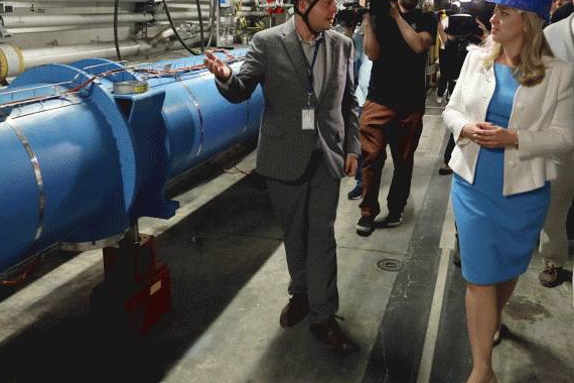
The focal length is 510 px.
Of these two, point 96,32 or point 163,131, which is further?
point 96,32

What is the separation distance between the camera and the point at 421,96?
3.24 m

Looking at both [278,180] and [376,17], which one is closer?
[278,180]

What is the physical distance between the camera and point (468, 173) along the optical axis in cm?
174

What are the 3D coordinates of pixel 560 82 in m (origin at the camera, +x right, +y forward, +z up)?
(0.91, 1.63, 0.36)

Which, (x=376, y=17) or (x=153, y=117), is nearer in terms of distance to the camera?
(x=153, y=117)

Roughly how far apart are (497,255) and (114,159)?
1474mm

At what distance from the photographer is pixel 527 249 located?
1784 mm

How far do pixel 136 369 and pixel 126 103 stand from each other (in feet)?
3.60

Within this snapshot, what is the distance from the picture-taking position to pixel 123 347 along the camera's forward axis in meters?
2.34

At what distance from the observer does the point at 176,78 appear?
288 cm

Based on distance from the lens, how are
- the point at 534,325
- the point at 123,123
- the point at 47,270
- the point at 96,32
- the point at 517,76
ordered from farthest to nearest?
1. the point at 96,32
2. the point at 47,270
3. the point at 534,325
4. the point at 123,123
5. the point at 517,76

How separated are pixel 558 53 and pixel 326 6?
1107mm

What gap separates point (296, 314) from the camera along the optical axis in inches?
98.6

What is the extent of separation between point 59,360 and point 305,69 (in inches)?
63.5

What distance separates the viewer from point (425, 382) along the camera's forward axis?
6.95 ft

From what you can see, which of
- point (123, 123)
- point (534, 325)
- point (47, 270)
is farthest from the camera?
point (47, 270)

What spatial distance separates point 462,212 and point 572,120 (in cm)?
48

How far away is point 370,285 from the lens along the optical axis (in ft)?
9.25

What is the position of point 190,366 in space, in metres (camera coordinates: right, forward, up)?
(-0.40, 2.25, -0.72)

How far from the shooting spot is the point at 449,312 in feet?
8.39

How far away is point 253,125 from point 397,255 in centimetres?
138

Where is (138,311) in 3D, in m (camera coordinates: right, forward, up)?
(-0.65, 2.33, -0.52)
